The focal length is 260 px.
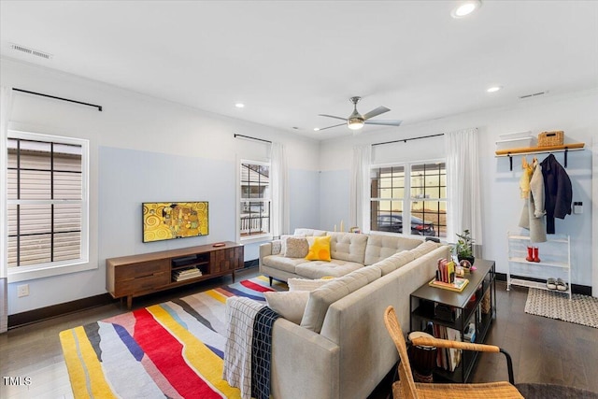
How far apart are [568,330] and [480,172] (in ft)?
8.22

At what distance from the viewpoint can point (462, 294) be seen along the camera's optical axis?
211cm

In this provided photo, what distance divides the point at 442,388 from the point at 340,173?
5.18 meters

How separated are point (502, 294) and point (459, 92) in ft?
9.59

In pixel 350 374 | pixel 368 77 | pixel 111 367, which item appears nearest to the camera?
pixel 350 374

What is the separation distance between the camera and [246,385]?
1760 mm

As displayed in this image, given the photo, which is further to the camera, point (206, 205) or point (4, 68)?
point (206, 205)

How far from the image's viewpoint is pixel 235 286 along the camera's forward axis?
13.5 ft

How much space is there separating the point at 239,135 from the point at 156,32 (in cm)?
265

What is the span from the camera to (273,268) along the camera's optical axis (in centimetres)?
403

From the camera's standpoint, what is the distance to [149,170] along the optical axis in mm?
3842

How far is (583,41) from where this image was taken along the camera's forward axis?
2.46 metres

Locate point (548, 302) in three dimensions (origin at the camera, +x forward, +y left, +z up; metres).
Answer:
(3.41, -3.21, -1.33)

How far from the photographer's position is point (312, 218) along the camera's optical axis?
257 inches

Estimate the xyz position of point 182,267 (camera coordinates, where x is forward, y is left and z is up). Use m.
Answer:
(3.77, 1.66, -0.97)

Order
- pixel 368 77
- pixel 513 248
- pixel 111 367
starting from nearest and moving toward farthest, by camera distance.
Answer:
pixel 111 367
pixel 368 77
pixel 513 248

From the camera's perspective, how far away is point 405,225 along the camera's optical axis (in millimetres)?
5387

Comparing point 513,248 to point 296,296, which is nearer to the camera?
point 296,296

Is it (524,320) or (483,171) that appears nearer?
(524,320)

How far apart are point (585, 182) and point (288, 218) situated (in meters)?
4.70

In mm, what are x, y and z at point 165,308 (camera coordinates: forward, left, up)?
(3307, 1666, -1368)

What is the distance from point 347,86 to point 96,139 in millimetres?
3295

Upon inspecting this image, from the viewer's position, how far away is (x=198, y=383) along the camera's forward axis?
1998 millimetres
